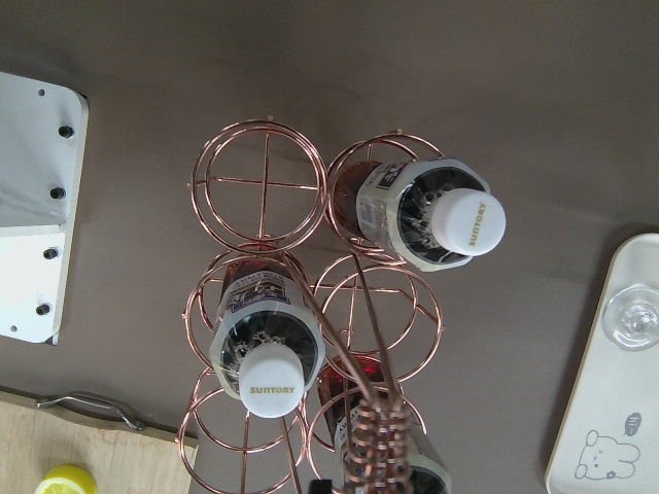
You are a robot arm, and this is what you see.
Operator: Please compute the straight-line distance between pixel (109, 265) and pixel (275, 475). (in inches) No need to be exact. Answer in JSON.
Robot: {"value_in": 11}
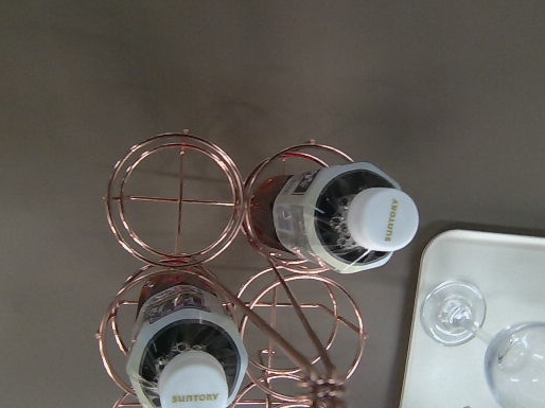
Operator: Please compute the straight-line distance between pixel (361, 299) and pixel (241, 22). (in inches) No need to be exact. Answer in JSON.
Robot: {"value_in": 11}
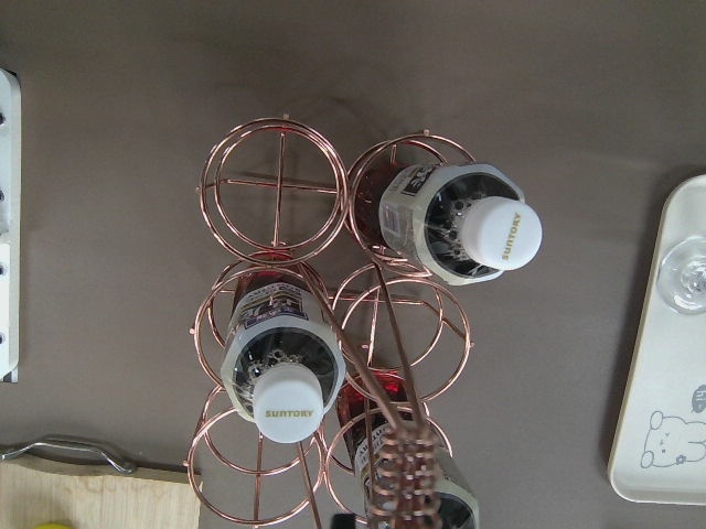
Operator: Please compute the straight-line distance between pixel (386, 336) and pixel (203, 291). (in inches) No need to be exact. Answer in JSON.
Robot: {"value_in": 6}
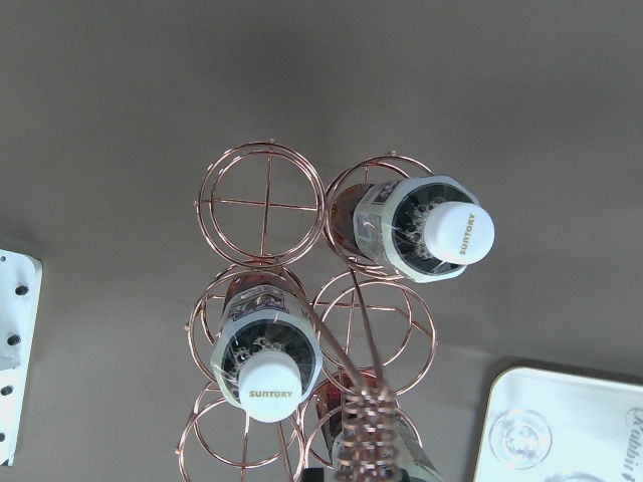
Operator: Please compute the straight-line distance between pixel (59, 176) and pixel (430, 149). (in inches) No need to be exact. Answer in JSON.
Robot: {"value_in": 16}
